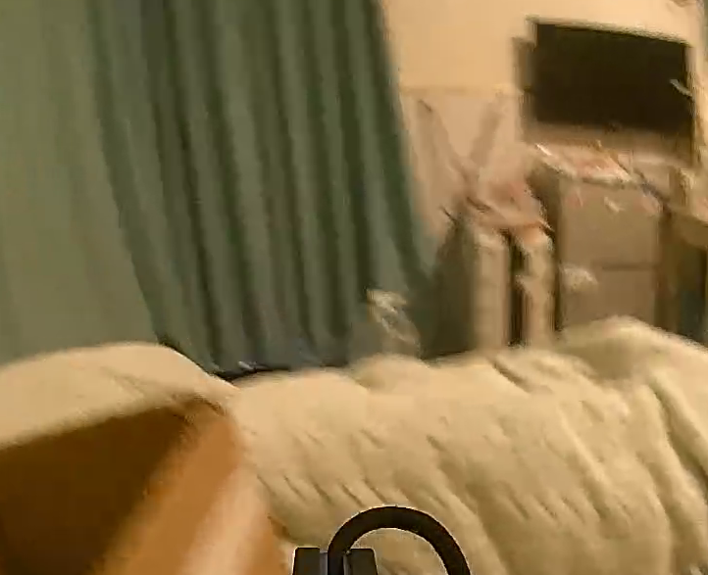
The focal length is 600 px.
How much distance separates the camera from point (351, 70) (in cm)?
210.8

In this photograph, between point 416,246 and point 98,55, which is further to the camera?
point 416,246

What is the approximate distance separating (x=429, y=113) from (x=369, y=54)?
12.42 inches

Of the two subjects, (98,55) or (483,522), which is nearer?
(483,522)

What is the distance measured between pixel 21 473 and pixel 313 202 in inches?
76.85

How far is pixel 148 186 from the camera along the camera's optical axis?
1.966 meters

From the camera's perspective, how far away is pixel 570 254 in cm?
198.0

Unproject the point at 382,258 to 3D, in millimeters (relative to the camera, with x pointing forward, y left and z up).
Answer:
(2260, -107, 111)

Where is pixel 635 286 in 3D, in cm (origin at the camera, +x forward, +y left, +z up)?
(204.6, -102.5, 4.0)

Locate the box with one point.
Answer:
[117,527]

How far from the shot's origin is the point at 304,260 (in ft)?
7.586

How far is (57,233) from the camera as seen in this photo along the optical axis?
135.4 centimetres

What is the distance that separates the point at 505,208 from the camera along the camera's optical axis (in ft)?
6.752

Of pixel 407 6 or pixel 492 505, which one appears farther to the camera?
pixel 407 6

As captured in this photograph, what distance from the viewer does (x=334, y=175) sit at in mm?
2223

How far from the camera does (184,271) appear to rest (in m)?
2.264

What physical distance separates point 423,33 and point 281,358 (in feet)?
4.588

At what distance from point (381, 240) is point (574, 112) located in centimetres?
90.7
